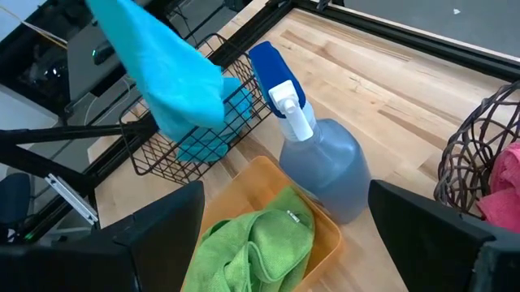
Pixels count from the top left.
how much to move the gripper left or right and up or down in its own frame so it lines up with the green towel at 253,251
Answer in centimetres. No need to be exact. Left 3cm, then down 18cm.
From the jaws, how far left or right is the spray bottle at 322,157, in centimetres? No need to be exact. Right 5cm.
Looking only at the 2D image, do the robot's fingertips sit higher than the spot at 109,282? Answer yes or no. Yes.
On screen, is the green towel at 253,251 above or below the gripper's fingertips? Below.
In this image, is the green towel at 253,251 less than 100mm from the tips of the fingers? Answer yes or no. No.
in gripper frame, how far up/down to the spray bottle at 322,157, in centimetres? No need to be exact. Down 6cm.
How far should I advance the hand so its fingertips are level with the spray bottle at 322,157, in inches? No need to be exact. Around 7in.
